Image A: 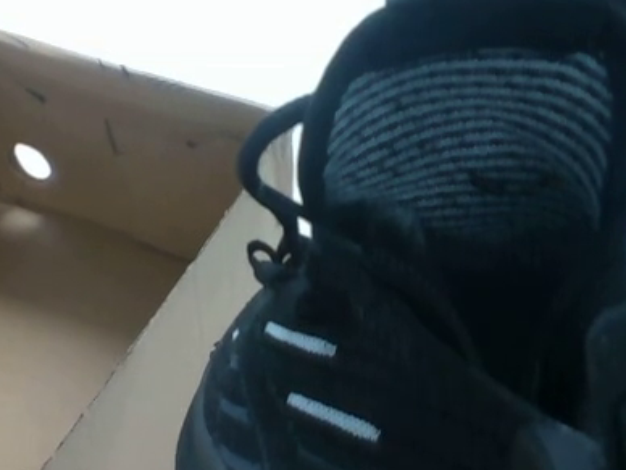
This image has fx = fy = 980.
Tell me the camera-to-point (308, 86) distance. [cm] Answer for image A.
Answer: 66.9
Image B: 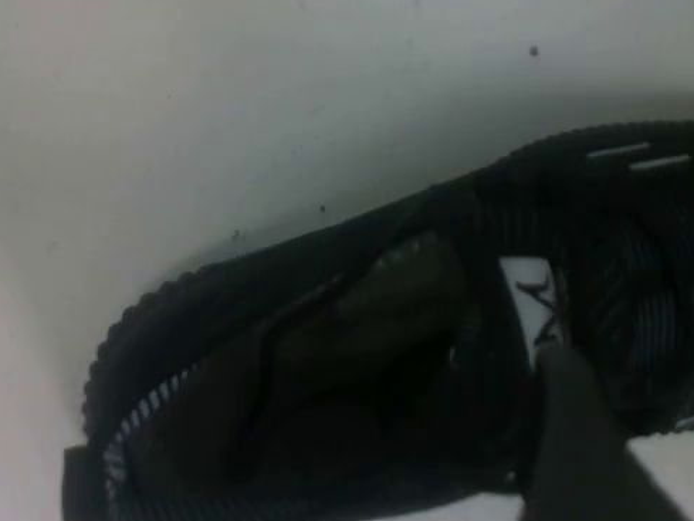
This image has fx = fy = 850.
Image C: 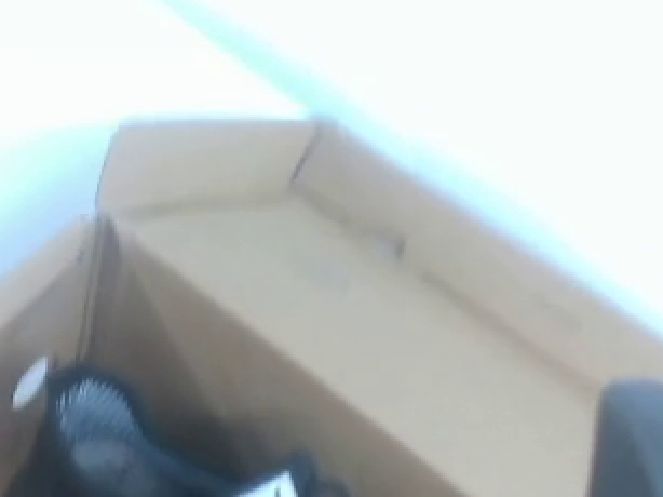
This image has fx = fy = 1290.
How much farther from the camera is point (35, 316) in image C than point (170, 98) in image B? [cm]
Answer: 21.7
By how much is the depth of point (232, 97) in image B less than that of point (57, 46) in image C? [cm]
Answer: 51.6
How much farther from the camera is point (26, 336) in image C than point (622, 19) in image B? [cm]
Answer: 21.4
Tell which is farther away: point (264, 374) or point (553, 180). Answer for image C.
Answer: point (553, 180)
